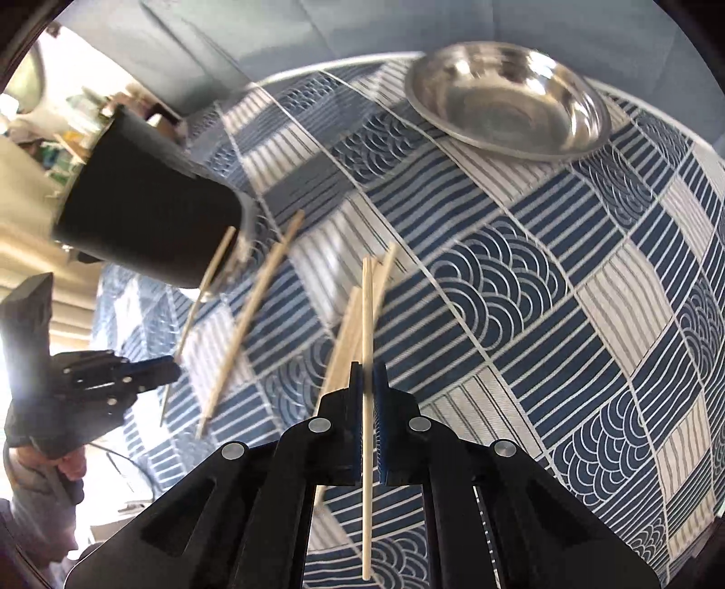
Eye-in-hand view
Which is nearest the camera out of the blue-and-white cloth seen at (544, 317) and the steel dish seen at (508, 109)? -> the blue-and-white cloth
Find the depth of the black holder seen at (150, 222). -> 0.142 m
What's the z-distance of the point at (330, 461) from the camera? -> 0.069 m
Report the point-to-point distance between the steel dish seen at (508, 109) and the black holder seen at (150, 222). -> 0.298 m
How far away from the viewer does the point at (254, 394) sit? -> 0.194 m
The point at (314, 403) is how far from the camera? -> 0.178 m
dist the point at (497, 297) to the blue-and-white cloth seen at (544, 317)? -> 0.034 m
